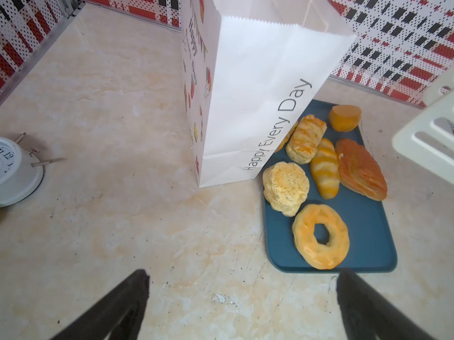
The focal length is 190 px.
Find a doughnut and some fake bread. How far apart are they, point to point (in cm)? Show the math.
Doughnut: at (320, 236), depth ≈ 36.8 cm
Fake bread: at (324, 167), depth ≈ 39.3 cm
Gap in the image plane ≈ 12.4 cm
Depth gap = 39.3 − 36.8 = 2.5 cm
Straight-line distance = √(gap in the image plane² + depth gap²) = √(12.4² + 2.5²) = 12.6 cm
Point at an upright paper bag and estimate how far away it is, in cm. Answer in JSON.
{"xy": [260, 89], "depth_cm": 17.9}
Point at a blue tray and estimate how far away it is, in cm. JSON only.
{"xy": [365, 227], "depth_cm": 39.9}
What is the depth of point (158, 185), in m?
0.34
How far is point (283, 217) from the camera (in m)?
0.37
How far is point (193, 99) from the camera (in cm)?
27.6
